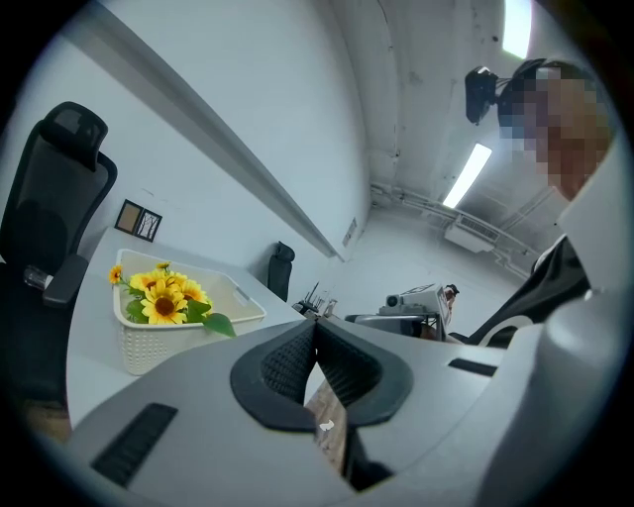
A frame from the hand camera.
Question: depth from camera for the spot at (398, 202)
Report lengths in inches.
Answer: 118.1 inches

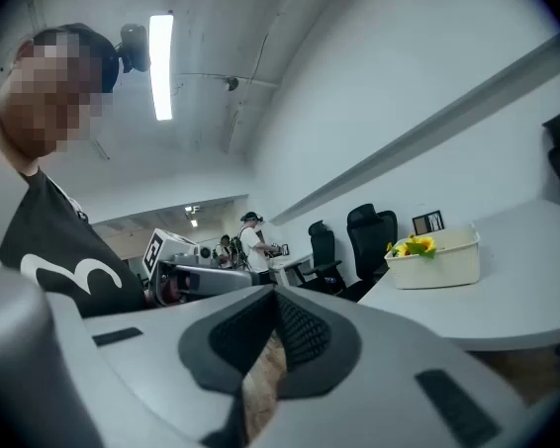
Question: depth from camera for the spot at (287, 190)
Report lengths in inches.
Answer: 78.3 inches

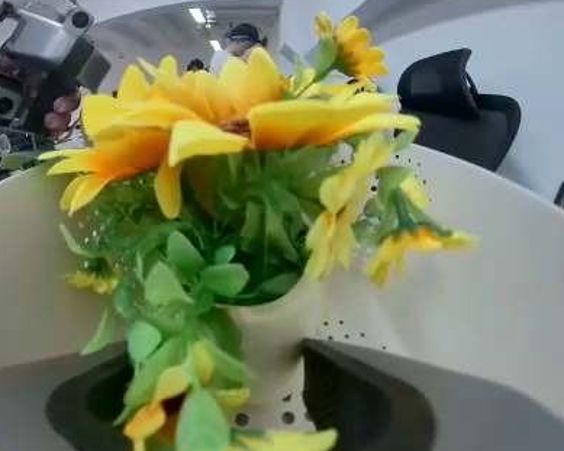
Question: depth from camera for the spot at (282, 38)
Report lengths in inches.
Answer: 73.9 inches

